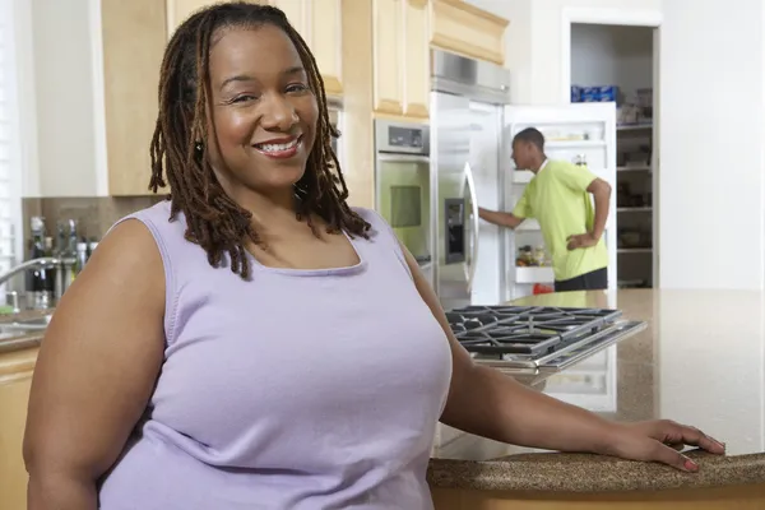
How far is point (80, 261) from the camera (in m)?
3.328
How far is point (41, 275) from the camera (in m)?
3.367
